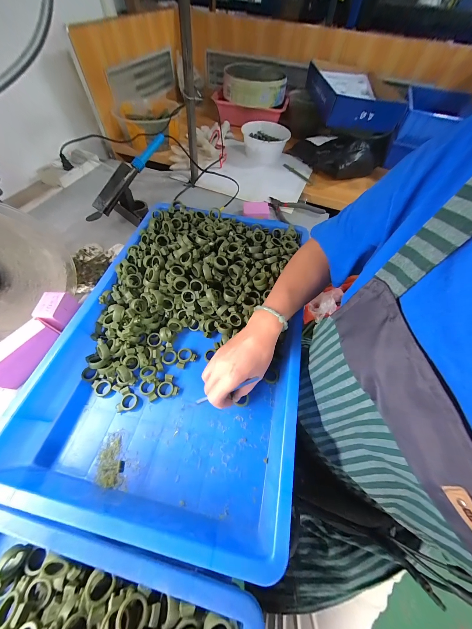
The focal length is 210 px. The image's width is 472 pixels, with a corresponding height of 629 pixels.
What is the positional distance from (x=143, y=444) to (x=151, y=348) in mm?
151

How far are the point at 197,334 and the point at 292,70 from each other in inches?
53.82

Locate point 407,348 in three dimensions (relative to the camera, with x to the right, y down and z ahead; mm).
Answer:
(150, 29, 187)

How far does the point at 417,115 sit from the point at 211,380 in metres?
0.996

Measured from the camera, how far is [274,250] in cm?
42.8

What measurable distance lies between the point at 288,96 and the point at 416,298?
1127 mm

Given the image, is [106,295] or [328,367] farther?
[106,295]

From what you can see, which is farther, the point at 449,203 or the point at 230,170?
the point at 230,170

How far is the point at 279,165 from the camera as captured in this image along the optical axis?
77.6cm

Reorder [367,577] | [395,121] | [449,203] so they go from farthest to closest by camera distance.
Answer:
[395,121], [367,577], [449,203]

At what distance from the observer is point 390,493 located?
0.253m

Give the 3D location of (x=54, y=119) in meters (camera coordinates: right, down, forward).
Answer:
(-0.640, -0.687, 0.753)

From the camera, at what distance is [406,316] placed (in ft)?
0.626

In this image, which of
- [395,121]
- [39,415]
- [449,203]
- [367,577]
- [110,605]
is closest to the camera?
[449,203]

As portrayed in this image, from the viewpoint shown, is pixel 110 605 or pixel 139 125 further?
pixel 139 125

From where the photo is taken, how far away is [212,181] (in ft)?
2.093

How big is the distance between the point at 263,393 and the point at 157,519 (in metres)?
0.209

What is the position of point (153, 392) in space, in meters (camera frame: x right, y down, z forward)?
(-0.138, 0.131, 0.356)

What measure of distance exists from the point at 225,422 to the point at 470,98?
4.108 feet

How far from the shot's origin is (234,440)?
1.086ft

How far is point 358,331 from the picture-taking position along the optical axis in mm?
235

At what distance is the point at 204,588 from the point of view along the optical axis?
0.208 m

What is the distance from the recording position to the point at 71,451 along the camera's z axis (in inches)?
12.56
